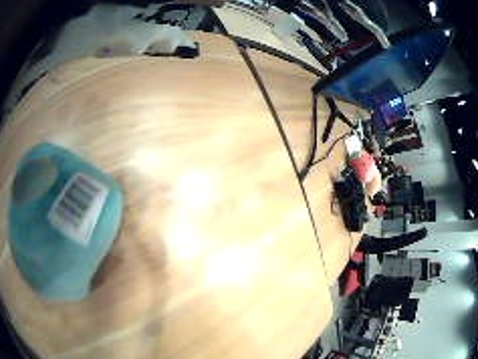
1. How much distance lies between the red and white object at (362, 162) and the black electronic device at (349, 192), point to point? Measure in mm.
168 millimetres
